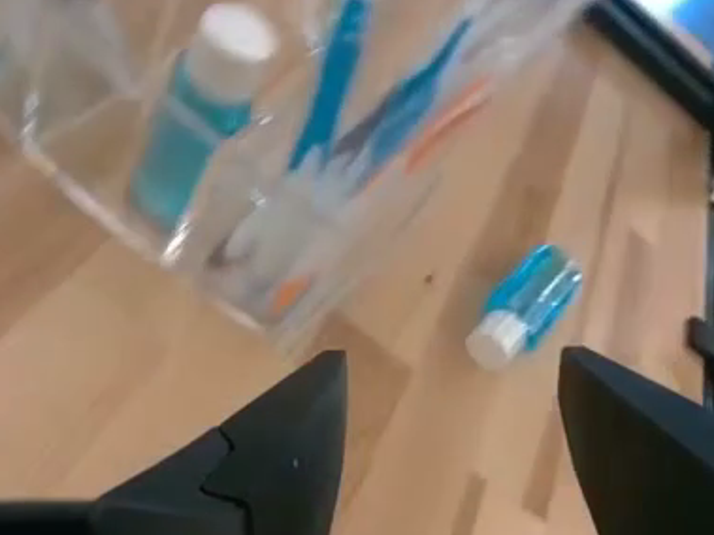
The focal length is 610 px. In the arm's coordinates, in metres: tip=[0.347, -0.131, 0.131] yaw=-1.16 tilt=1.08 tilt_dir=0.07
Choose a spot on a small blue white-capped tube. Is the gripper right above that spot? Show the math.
Small blue white-capped tube: pixel (191, 121)
Spot straight below the gripper: (215, 522)
Gap right in the image ≈ -0.050 m
Gap up in the image ≈ 0.109 m
Image right, in the arm's axes = (cos(yaw), sin(yaw)) = (cos(-1.16), sin(-1.16)) = (0.399, -0.917)
Image up, in the arm's axes = (-sin(yaw), cos(yaw)) = (0.917, 0.399)
Move = gap right · image right + gap up · image up = -0.050 · (0.399, -0.917) + 0.109 · (0.917, 0.399) = (0.080, 0.089) m
New position = tip + move = (0.347, -0.131) + (0.080, 0.089) = (0.427, -0.042) m
Distance to move = √(0.080² + 0.089²) = 0.120 m
Lined up (within 0.02 m)? 0.120 ≥ 0.02, so no
